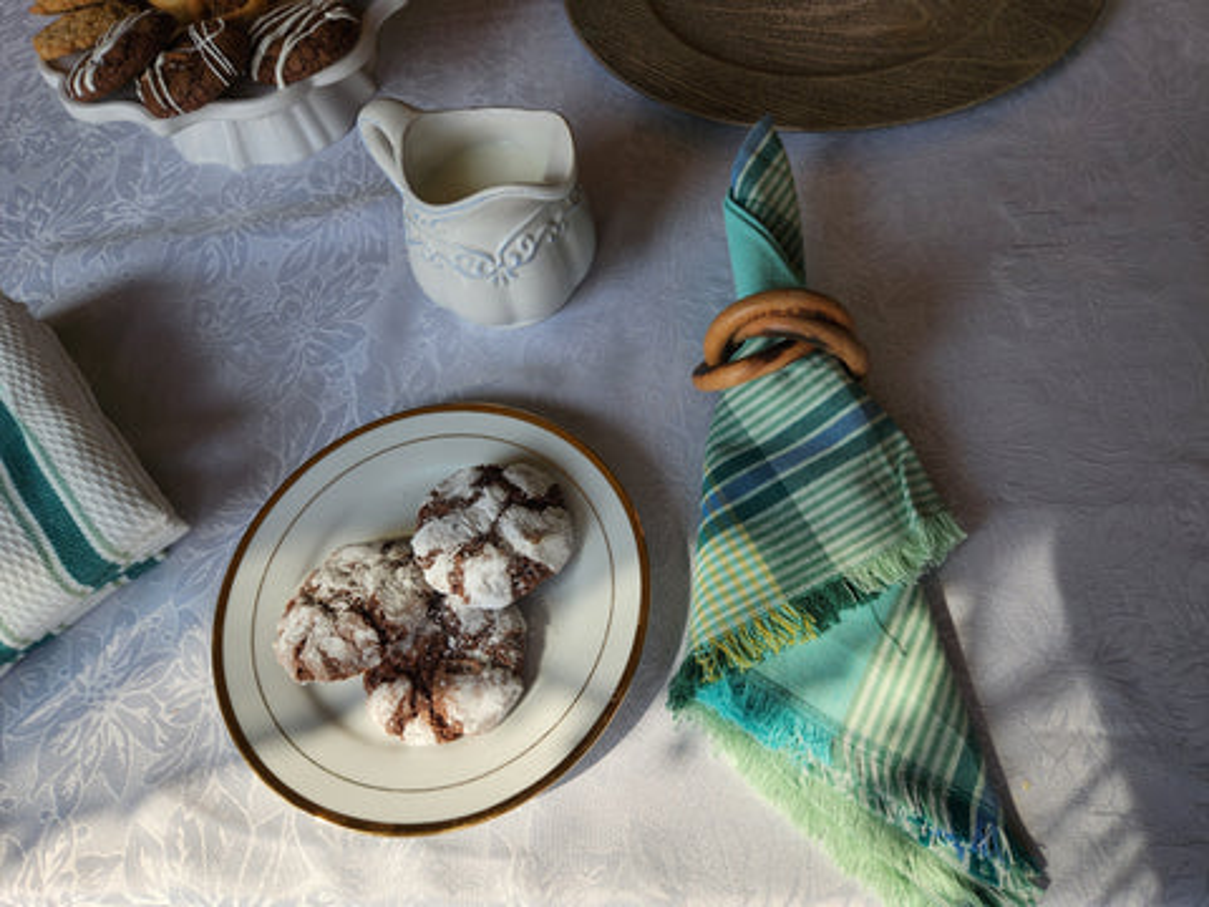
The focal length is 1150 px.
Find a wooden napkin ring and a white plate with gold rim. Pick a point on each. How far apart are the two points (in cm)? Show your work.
Wooden napkin ring: at (782, 323), depth ≈ 39.7 cm
White plate with gold rim: at (560, 626), depth ≈ 40.5 cm
Difference across the image ≈ 13.1 cm
Depth difference = 40.5 - 39.7 = 0.8 cm
Straight-line distance = √(difference across the image² + depth difference²) = √(13.1² + 0.8²) = 13.1 cm
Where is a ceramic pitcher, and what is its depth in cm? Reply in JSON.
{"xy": [487, 207], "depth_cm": 41.6}
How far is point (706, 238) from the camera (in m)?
0.49
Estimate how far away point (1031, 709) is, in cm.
38.0
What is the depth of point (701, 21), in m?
0.53
